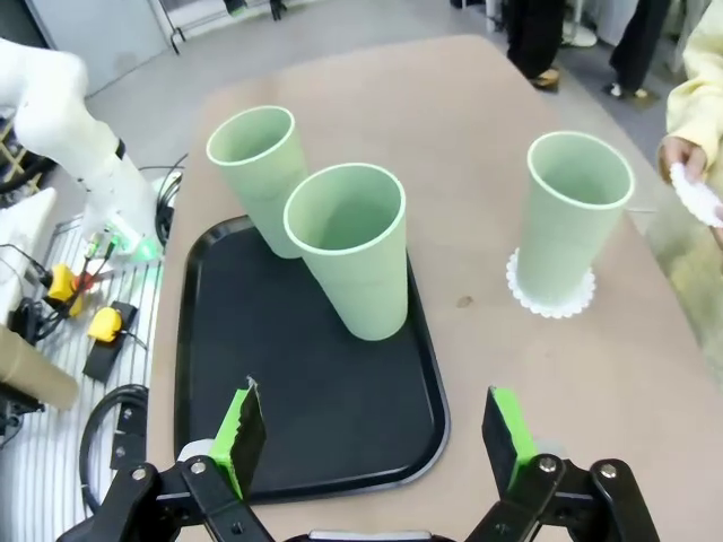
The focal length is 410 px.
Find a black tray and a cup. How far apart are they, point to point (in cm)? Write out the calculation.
Black tray: at (355, 409), depth: about 36.0 cm
Cup: at (345, 213), depth: about 33.4 cm
Offset in the image plane: about 17.2 cm
Depth offset = 36.0 - 33.4 = 2.6 cm
Distance = sqrt(offset in the image plane^2 + depth offset^2) = sqrt(17.2^2 + 2.6^2) = 17.4 cm
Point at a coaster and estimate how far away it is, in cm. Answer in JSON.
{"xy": [581, 299], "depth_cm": 38.0}
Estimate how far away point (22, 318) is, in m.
0.626
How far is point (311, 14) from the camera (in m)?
3.084
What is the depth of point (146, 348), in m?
0.605
